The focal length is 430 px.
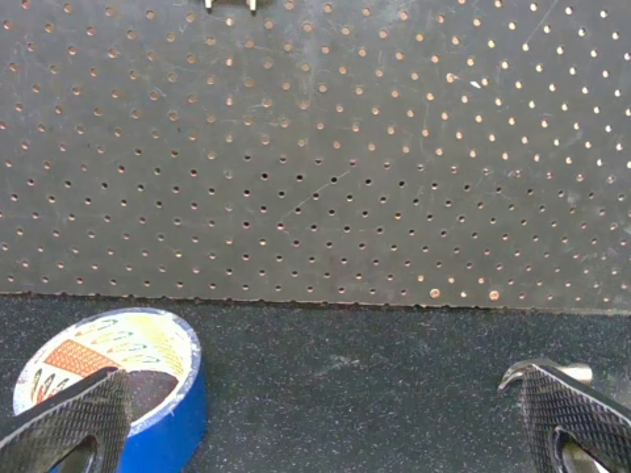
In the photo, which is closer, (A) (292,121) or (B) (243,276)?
(A) (292,121)

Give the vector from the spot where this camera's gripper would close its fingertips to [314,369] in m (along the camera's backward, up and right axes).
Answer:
(-0.196, -0.060, -0.003)

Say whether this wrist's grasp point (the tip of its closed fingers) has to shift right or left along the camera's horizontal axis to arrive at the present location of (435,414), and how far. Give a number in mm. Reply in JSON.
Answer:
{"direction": "right", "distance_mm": 74}

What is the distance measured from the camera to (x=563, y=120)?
1.026 feet

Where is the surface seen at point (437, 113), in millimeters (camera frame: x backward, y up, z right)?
(-306, 88, 87)

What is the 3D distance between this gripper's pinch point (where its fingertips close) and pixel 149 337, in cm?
20.2

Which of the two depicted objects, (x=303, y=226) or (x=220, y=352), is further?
(x=303, y=226)

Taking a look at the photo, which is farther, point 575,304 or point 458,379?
point 575,304

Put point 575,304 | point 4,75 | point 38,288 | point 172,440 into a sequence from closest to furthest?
1. point 172,440
2. point 4,75
3. point 38,288
4. point 575,304

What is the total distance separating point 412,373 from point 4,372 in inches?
10.53

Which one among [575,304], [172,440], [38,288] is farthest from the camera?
[575,304]

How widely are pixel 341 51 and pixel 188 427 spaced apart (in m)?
0.25

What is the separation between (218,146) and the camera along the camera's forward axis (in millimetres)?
309

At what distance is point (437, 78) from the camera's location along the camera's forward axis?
0.30 m

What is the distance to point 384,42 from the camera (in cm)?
28.9

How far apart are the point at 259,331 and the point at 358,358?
76 millimetres

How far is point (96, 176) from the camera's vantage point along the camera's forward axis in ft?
1.03

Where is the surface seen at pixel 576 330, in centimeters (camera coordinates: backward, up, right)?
(-34.8, -7.8, 21.6)

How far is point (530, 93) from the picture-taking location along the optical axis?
1.001ft

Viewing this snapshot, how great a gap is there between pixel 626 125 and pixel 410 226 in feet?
0.58

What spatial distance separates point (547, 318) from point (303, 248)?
8.53 inches

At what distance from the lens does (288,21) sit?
0.28 metres

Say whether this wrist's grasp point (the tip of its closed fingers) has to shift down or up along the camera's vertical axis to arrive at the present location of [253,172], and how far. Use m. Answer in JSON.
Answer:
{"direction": "up", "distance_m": 0.078}

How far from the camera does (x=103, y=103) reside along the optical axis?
297mm

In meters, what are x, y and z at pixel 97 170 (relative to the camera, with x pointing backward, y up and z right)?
(-0.313, 0.048, -0.156)

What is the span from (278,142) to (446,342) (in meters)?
0.20

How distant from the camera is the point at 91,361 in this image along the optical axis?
25.1 centimetres
